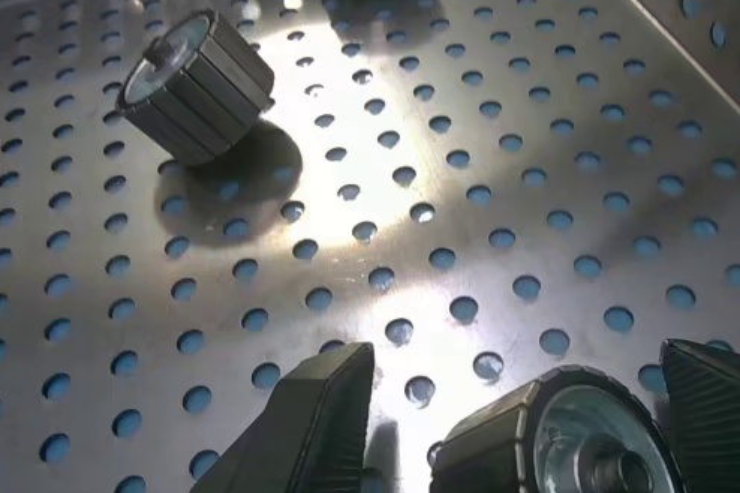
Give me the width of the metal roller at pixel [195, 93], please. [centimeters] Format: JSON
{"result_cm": 3.4}

